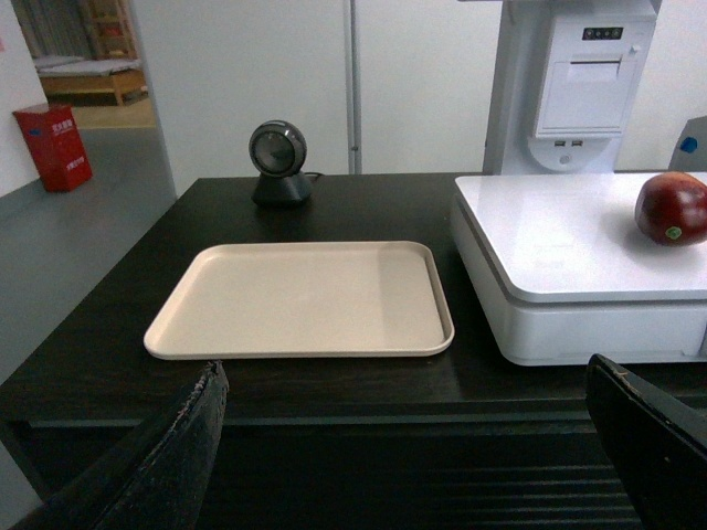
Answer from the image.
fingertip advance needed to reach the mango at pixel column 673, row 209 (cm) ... 27.9
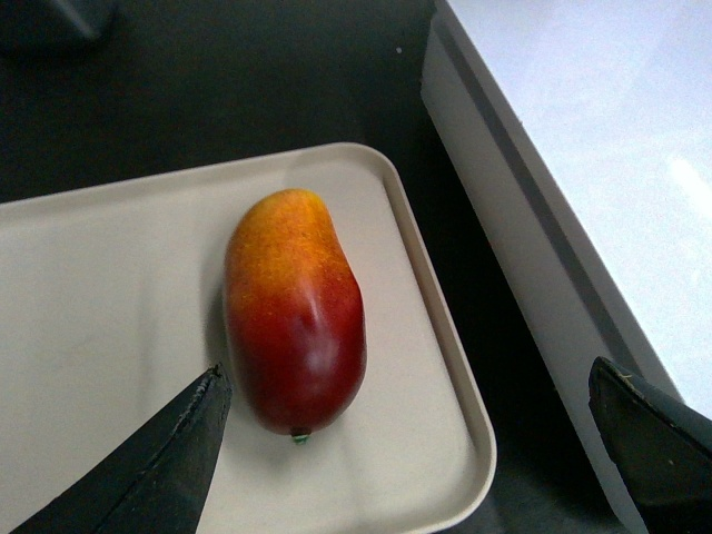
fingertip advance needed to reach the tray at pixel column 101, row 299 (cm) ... 12.7
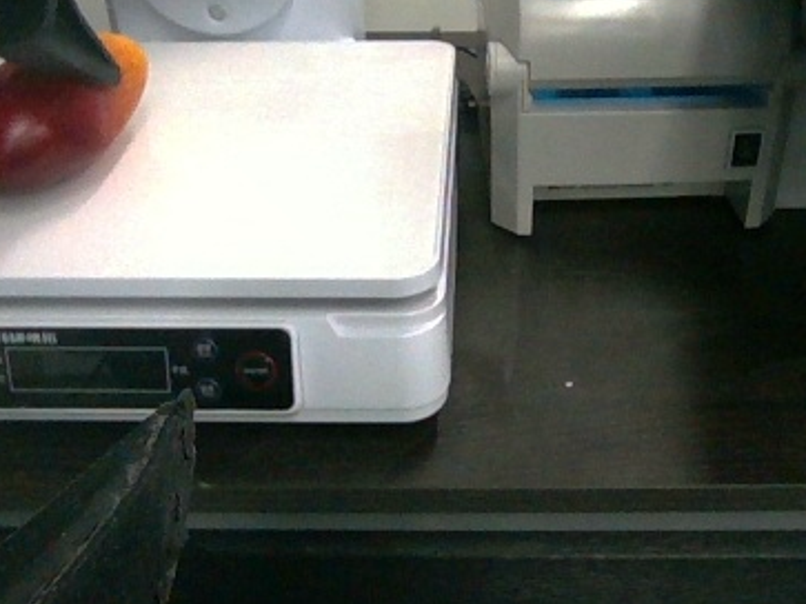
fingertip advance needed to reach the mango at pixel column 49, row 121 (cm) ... 27.9
